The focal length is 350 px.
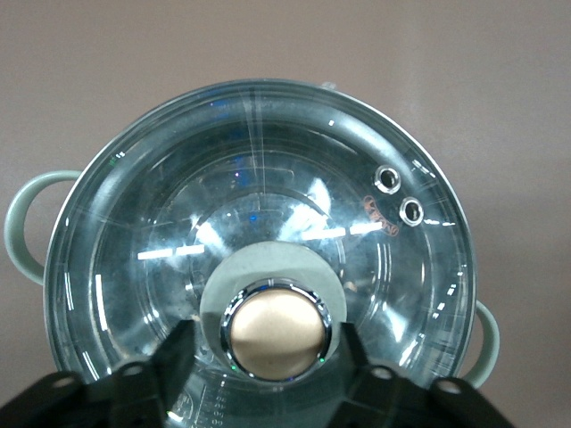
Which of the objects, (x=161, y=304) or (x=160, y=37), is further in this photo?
(x=160, y=37)

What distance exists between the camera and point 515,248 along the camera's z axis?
34.8 centimetres

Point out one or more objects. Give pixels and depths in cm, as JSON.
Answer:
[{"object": "knob", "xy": [268, 360], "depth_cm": 13.2}, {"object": "lid", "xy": [259, 195], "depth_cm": 18.9}]

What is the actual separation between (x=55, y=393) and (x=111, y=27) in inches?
12.52

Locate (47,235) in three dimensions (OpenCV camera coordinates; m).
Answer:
(-0.219, 0.016, 0.311)

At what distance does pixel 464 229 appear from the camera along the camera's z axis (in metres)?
0.182

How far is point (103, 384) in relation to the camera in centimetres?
11.1

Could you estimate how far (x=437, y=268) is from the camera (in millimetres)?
187

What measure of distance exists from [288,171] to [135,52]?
220 millimetres

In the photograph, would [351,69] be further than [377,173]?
Yes

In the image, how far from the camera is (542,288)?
35.2cm

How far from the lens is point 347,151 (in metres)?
0.185

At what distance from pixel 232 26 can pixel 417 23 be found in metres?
0.176

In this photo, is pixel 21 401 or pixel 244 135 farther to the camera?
pixel 244 135

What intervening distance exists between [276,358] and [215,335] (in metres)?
0.031

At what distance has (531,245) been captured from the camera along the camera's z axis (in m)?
0.349

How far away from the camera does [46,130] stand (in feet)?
1.007

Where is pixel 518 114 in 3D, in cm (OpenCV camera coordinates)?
(22.9, -10.3, 34.1)
